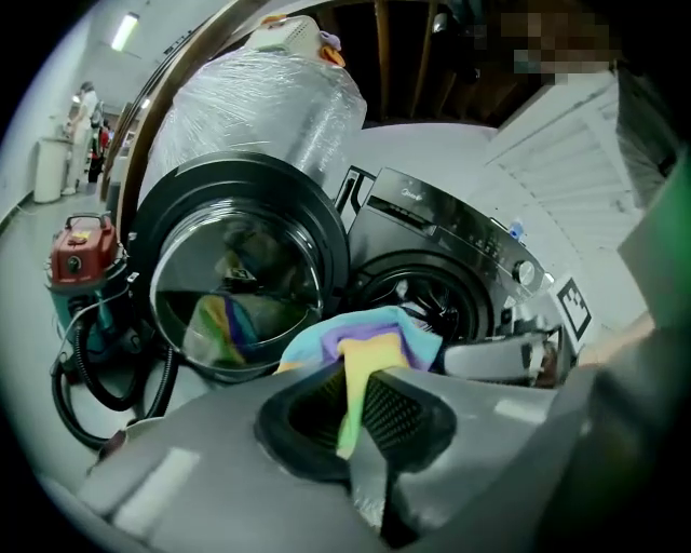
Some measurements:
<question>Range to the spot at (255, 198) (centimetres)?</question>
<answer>22 centimetres</answer>
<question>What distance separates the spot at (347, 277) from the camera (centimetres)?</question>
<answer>40 centimetres</answer>
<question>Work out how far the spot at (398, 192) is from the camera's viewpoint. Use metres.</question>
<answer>0.39 metres</answer>
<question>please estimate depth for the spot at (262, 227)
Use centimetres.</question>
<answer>22 centimetres</answer>
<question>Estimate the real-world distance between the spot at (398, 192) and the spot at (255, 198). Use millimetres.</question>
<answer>340 millimetres</answer>
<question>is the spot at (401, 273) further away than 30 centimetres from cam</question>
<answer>yes</answer>
